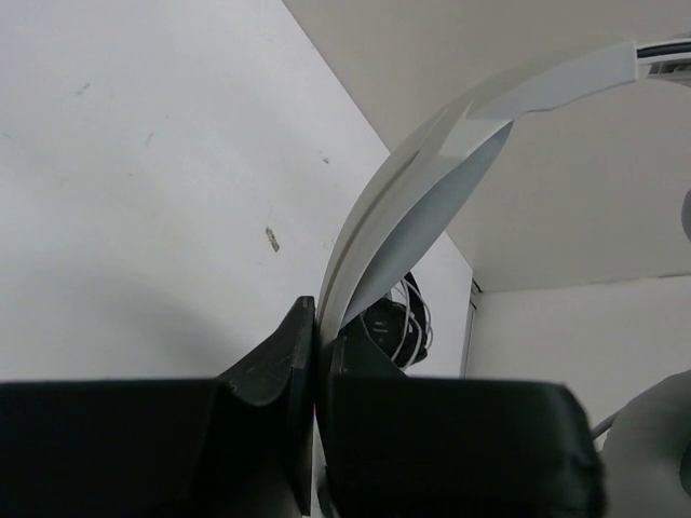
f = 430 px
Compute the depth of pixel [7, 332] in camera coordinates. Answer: 29.9 cm
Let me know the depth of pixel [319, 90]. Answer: 62.2 cm
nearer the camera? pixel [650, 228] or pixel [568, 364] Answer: pixel [650, 228]
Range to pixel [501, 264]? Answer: 95.2 cm
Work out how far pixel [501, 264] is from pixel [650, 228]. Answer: 29.3 cm
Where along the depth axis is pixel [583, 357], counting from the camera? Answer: 84.8 cm
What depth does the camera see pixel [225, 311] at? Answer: 44.7 cm
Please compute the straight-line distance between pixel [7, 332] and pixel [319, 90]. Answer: 48.7 cm
